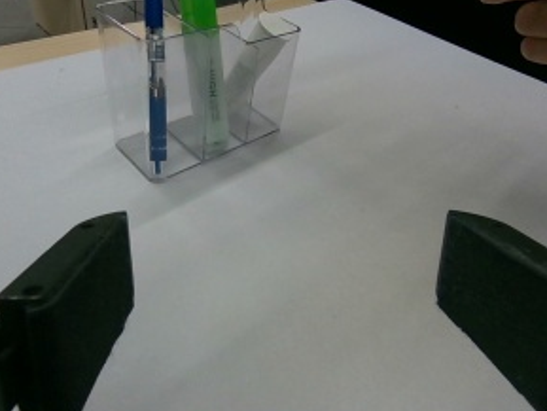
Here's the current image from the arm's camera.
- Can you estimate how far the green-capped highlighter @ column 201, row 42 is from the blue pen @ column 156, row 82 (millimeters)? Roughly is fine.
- Roughly 35 mm.
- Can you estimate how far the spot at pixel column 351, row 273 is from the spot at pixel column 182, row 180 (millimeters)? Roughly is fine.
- Roughly 131 mm.
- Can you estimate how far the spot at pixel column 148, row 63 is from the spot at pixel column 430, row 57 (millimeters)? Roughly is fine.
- Roughly 409 mm.
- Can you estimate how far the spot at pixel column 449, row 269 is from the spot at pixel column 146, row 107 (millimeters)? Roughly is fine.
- Roughly 199 mm.
